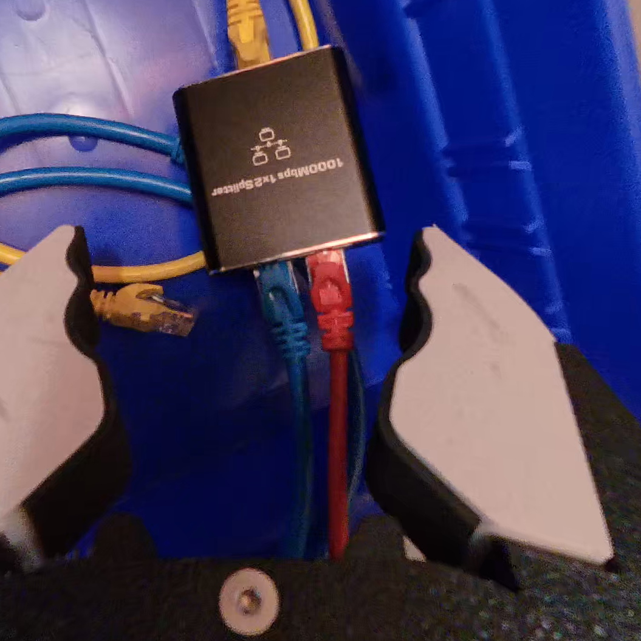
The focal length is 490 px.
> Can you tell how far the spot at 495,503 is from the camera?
Roughly 0.069 m.
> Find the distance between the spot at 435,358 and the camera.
Roughly 0.087 m.
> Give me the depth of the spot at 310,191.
Roughly 0.137 m.
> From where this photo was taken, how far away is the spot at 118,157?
Roughly 0.157 m.
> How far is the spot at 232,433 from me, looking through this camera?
Roughly 0.199 m.
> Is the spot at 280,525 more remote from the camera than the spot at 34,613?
Yep.
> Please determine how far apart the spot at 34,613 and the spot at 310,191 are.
Roughly 0.114 m.
